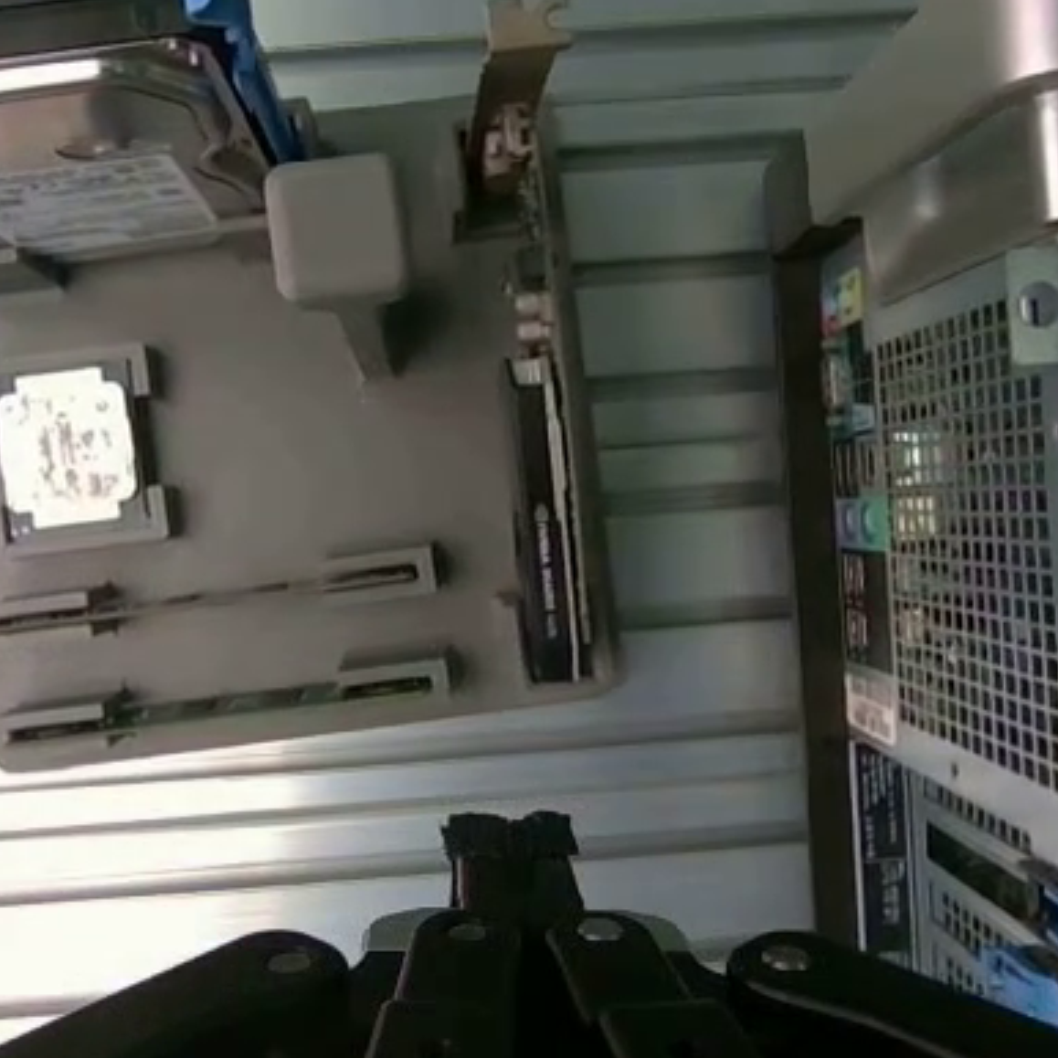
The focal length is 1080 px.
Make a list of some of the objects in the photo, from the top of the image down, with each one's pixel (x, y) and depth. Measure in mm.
gray plastic block: [335, 223]; 225 mm
gray plastic block: [346, 579]; 352 mm

